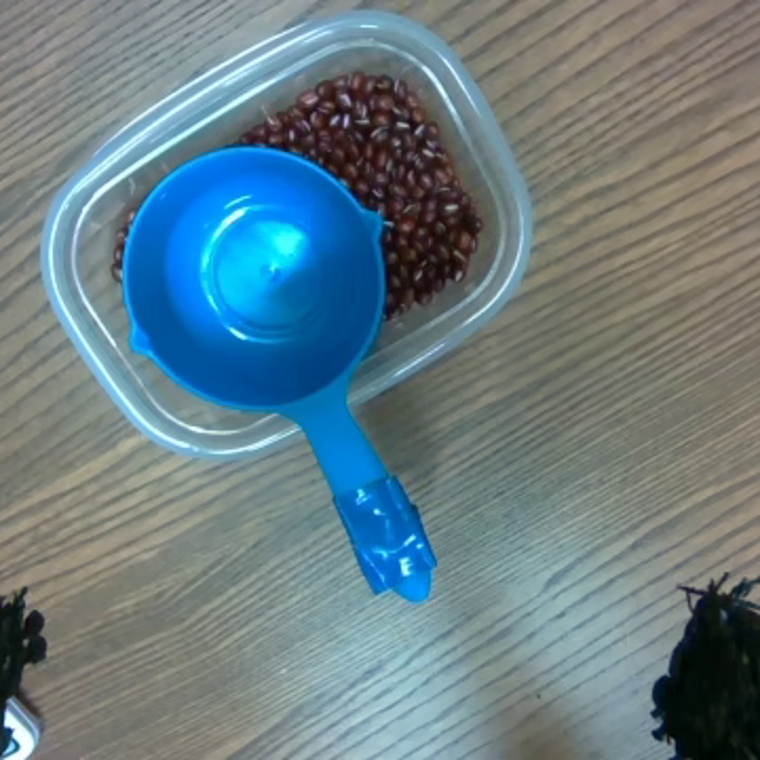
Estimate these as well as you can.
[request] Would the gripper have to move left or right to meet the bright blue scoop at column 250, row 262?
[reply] Easy: left.
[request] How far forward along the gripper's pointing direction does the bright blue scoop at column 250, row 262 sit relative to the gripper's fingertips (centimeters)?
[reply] 19.0 centimeters along the approach axis.
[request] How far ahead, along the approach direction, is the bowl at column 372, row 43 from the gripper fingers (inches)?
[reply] The bowl at column 372, row 43 is 6.8 inches ahead.
